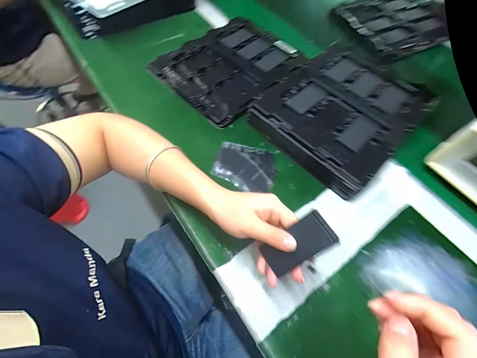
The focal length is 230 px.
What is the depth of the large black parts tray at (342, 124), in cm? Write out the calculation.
Edges: (266, 89), (373, 176)
Physical span ≈ 24.5 cm
Span in pixels = √((373 − 266)² + (176 − 89)²) = 138 px
Distance from the camera = focal length × physical span / span in pixels = 230 × 24.5 / 138 = 40.8 cm
